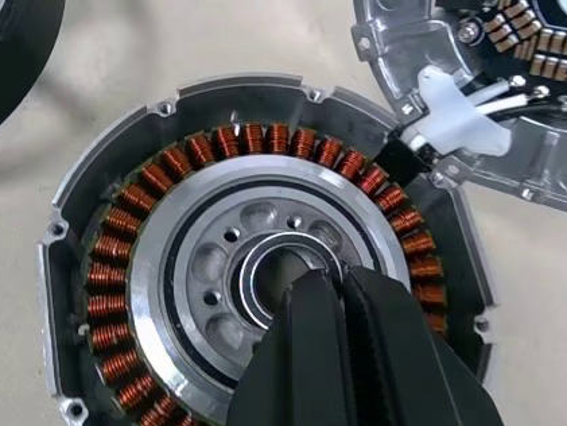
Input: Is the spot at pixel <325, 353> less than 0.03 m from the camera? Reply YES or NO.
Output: NO.
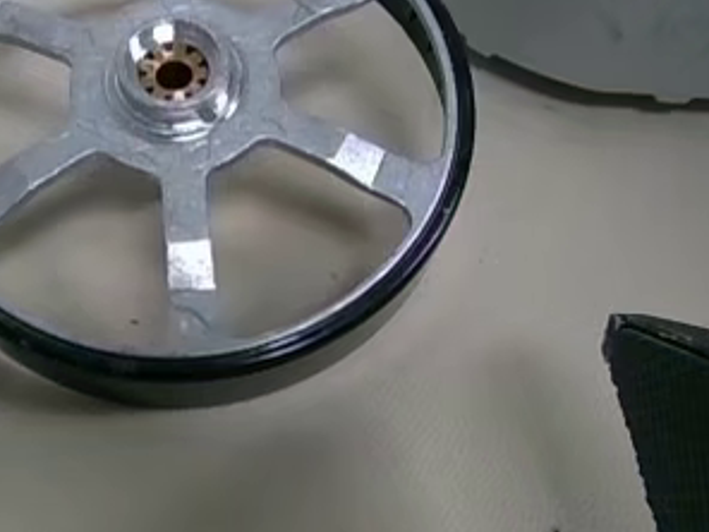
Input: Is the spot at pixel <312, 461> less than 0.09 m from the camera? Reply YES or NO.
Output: NO.
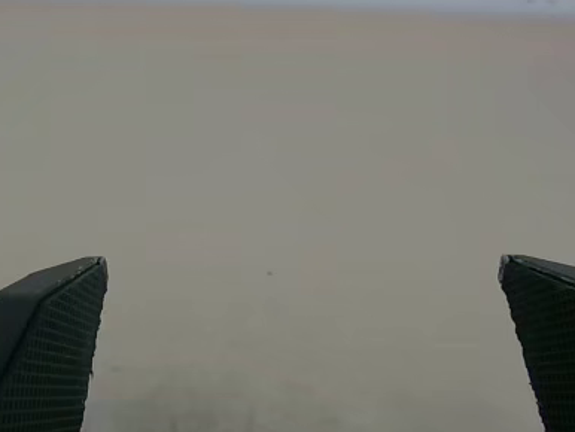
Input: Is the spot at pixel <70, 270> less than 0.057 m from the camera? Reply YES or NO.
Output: NO.
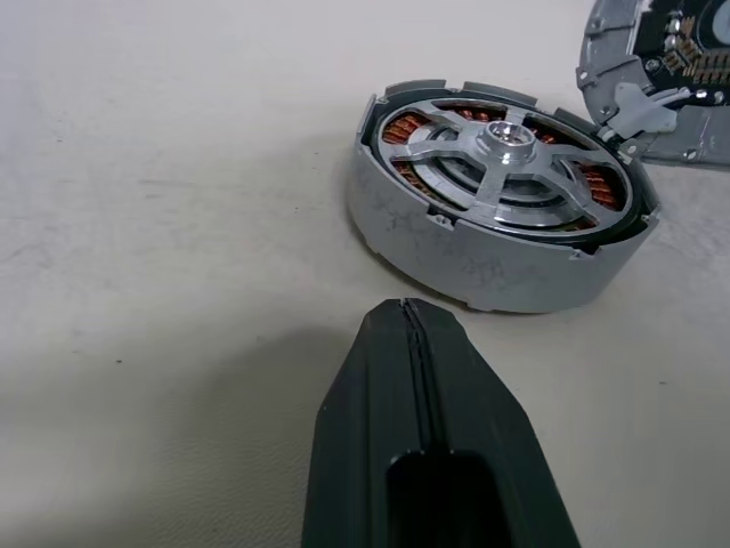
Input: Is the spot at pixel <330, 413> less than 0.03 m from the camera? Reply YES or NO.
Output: NO.
